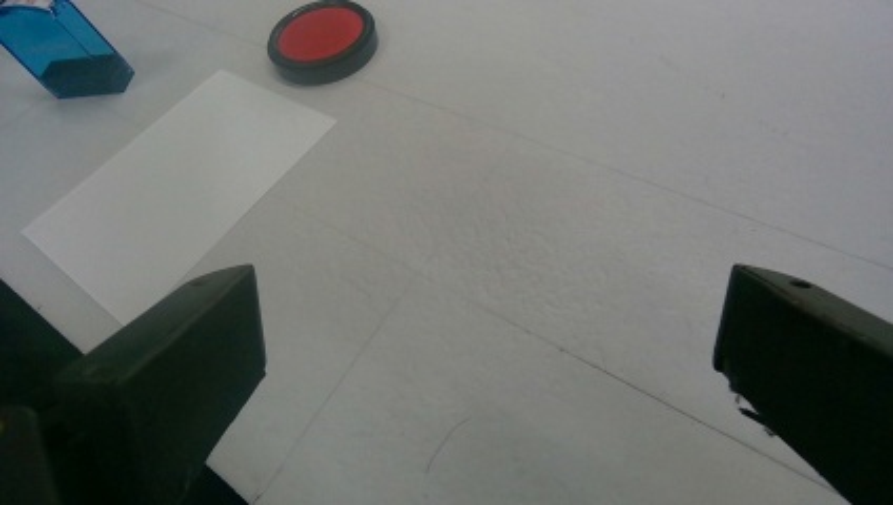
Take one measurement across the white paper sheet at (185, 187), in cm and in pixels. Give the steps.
True size ≈ 14.6 cm
Opposite edges: (73, 279), (290, 102)
Apparent size = √((290 − 73)² + (279 − 102)²) = 280 px
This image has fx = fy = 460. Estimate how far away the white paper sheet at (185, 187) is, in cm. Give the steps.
Distance from the camera = focal length × true size / apparent size = 460 × 14.6 / 280 = 24.0 cm
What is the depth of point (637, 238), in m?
0.20
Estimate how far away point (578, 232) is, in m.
0.20
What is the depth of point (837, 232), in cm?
18.8
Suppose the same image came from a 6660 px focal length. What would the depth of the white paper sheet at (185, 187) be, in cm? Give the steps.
Distance from the camera = focal length × true size / apparent size = 6660 × 14.6 / 280 = 347.3 cm
